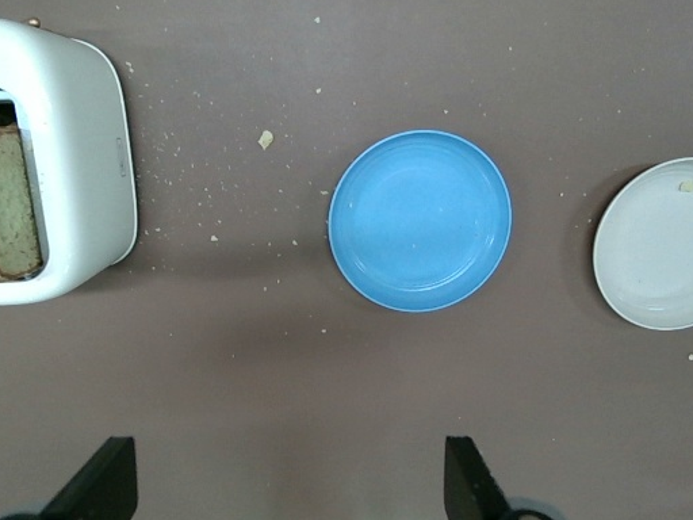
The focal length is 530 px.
The beige plate @ (676,244) — depth, in m?
=> 0.616 metres
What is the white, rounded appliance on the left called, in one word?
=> Toaster
please estimate depth for the point at (609,264)
Answer in m.
=> 0.610 metres
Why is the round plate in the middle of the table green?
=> The plate in the middle is actually blue, not green.
distance camera the white toaster @ (77,122)
Answer in m.
=> 0.414 metres
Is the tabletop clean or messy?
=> It is messy, with crumbs scattered across it.
In three-dimensional space, how far apart are the point at (298,425) and the beige plate @ (676,244), in m?
=> 0.491 metres
